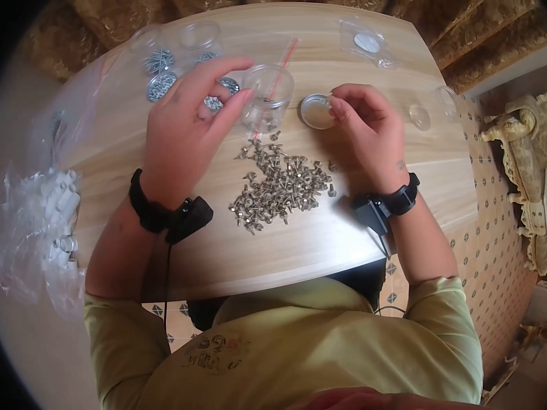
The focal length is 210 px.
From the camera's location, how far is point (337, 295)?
1.123 ft

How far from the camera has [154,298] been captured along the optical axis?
11.30 inches

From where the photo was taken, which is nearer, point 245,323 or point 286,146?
point 245,323

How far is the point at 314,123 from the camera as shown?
12.53 inches

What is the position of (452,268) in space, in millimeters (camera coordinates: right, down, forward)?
(314, 111, 257)

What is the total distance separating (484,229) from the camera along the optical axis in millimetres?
1065

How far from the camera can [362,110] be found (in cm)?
25.3

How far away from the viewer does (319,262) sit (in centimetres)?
32.0

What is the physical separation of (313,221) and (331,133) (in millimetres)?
147

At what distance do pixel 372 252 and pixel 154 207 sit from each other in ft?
1.07

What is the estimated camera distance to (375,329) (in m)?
0.22

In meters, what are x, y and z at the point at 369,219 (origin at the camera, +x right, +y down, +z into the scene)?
(0.136, 0.021, 0.279)

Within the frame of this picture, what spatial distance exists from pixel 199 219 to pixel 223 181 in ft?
0.29

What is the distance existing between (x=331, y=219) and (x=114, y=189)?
0.39m

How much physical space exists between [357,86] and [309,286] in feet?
1.07

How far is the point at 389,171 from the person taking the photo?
228mm

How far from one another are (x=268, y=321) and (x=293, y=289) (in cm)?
9.3

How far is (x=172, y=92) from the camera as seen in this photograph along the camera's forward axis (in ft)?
0.40

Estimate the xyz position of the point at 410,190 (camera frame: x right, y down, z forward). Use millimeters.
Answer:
(183, -21, 238)
